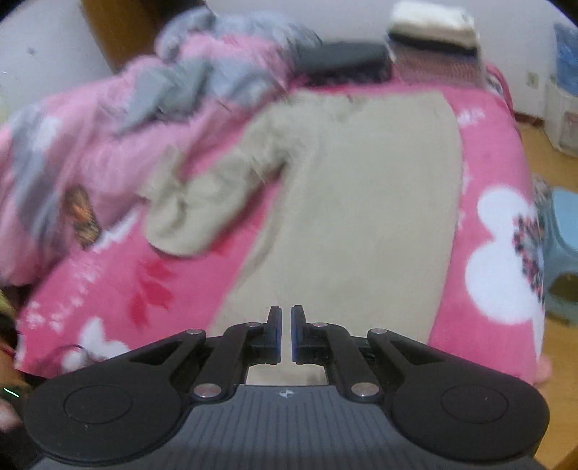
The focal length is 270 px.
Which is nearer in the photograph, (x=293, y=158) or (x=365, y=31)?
(x=293, y=158)

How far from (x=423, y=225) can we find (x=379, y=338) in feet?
0.762

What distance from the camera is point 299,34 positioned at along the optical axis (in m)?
0.694

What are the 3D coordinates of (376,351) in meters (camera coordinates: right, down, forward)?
(0.028, 0.033, 0.077)

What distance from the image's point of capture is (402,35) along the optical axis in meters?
0.460

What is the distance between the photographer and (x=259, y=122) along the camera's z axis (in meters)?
0.565

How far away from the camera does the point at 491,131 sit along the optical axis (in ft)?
1.131

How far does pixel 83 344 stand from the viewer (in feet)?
1.139

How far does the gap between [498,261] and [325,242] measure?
0.200 m

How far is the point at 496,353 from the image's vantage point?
0.169 metres

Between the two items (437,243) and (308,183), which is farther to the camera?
(308,183)

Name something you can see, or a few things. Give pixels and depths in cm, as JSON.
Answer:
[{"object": "pink bed", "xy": [479, 151], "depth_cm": 32.5}]

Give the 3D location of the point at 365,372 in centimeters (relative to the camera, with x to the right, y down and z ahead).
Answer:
(2.1, 3.4, 6.5)

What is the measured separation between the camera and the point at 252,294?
294mm

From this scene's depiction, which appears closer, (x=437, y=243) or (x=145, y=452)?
(x=145, y=452)

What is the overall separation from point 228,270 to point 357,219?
173 mm

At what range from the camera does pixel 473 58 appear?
0.398 m

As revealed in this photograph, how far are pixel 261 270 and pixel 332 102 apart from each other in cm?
44.9
